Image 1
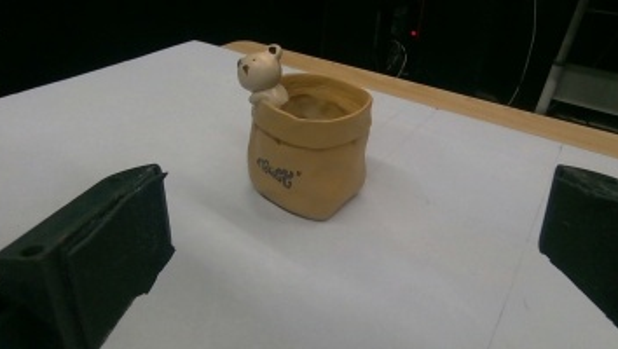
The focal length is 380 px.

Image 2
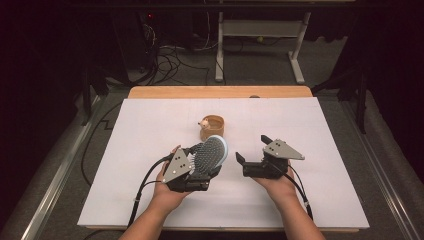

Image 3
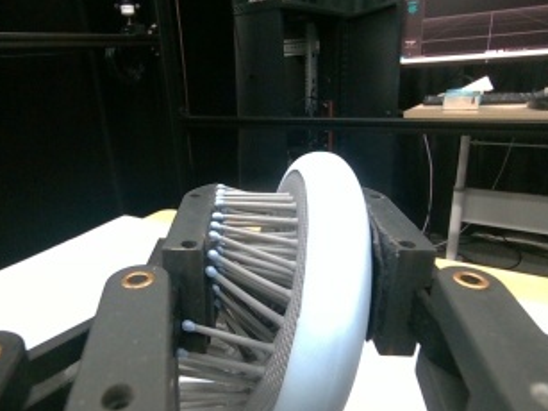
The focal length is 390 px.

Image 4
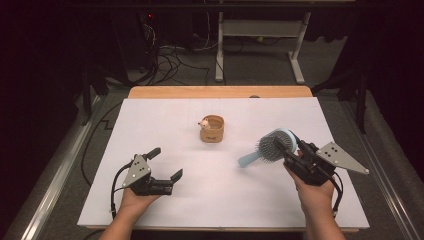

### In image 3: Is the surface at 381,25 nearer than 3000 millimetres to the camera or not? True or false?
True

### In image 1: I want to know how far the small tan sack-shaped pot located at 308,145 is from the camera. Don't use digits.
Two hundred twenty-four millimetres

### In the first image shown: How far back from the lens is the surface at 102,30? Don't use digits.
One thousand one hundred twenty-eight millimetres

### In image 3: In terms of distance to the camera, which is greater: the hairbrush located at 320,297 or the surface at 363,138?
The surface at 363,138

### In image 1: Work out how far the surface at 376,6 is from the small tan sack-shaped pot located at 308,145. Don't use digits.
One thousand four hundred eighty-seven millimetres

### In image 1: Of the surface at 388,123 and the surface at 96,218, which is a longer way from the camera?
The surface at 388,123

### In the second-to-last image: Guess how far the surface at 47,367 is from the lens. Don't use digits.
Sixty millimetres

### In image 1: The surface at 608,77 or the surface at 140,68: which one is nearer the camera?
The surface at 140,68

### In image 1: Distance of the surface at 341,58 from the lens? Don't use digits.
One thousand five hundred forty-six millimetres

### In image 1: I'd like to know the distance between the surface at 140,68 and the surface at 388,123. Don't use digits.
Three hundred twenty-eight millimetres

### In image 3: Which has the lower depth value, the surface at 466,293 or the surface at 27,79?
The surface at 466,293

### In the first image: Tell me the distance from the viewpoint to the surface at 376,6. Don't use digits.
One thousand five hundred twenty-two millimetres

